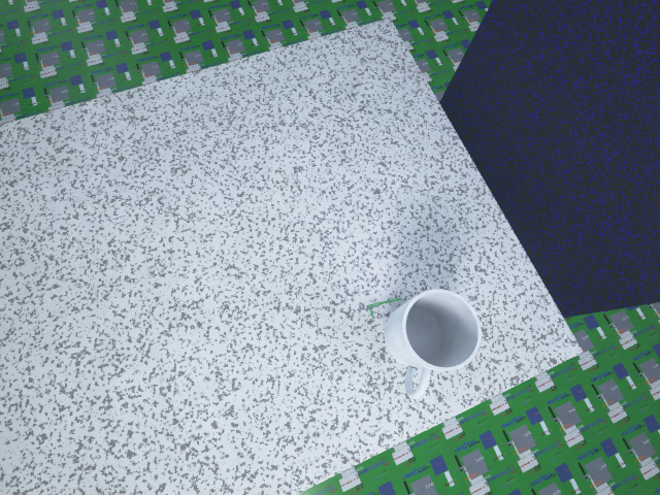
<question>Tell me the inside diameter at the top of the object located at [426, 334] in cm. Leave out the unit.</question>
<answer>8.5</answer>
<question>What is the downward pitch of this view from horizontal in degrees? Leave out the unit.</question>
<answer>73</answer>
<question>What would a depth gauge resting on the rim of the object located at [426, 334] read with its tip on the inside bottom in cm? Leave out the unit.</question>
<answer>11.1</answer>
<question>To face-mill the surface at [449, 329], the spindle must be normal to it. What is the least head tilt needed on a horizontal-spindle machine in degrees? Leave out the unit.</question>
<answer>2</answer>
